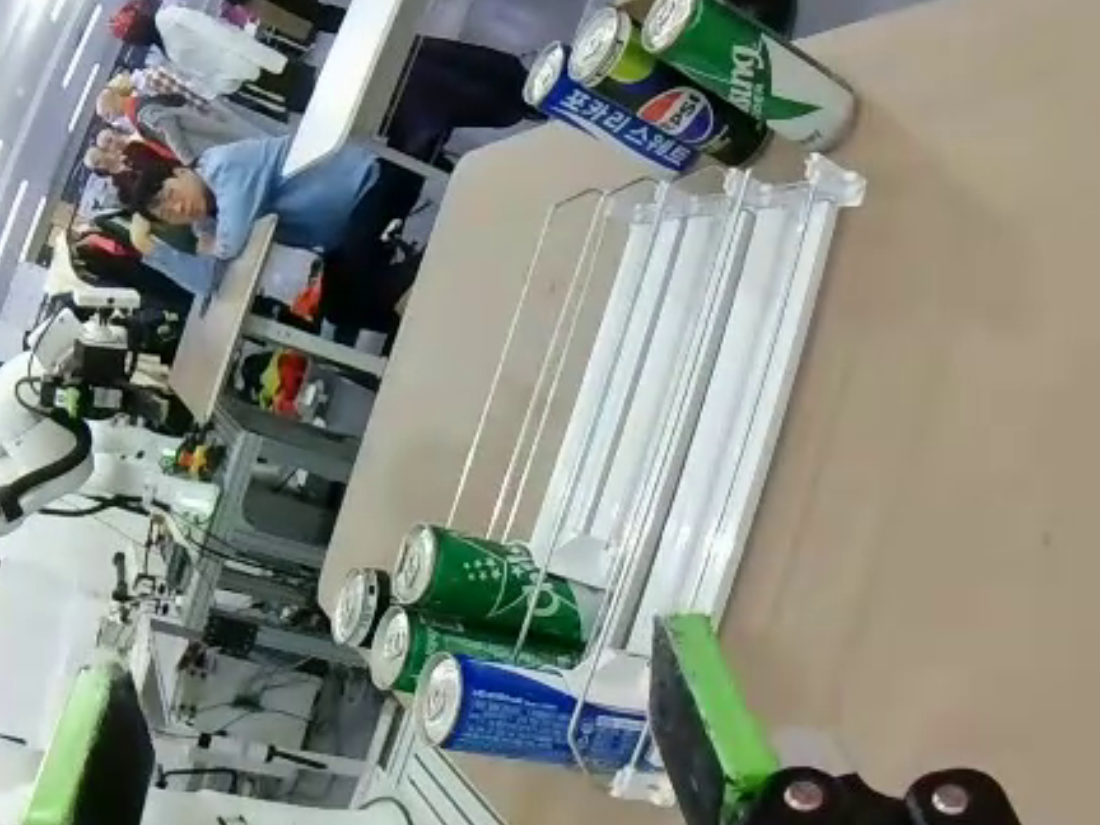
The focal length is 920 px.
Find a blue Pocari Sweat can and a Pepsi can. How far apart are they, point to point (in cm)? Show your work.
Blue Pocari Sweat can: at (553, 92), depth ≈ 62.1 cm
Pepsi can: at (609, 64), depth ≈ 55.0 cm
Gap in the image plane ≈ 2.9 cm
Depth gap = 62.1 - 55.0 = 7.1 cm
Straight-line distance = √(gap in the image plane² + depth gap²) = √(2.9² + 7.1²) = 7.7 cm
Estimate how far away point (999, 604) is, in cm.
34.7
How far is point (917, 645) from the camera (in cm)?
38.0
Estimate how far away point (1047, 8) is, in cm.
39.3
